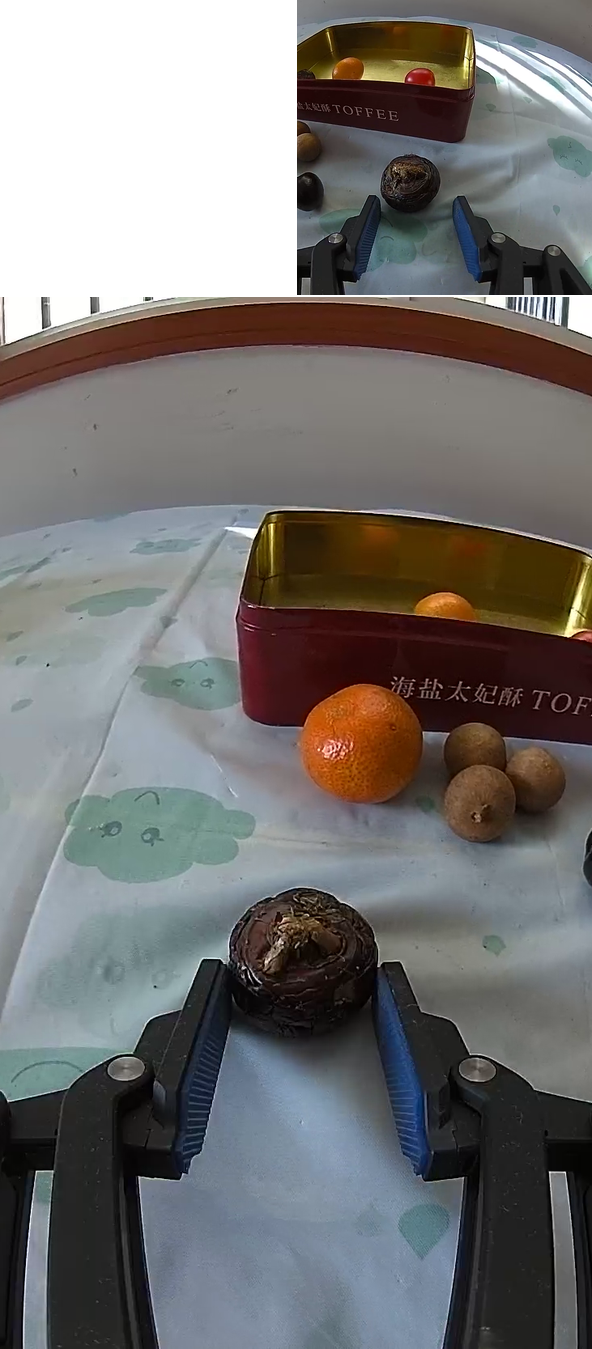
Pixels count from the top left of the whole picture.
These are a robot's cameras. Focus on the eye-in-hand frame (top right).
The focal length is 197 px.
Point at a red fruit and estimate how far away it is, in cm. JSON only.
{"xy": [419, 76], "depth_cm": 18.3}
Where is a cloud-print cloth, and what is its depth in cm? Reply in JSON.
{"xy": [576, 87], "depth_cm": 24.0}
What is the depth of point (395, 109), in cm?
14.8
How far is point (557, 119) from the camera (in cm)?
18.4
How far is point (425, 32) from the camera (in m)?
0.249
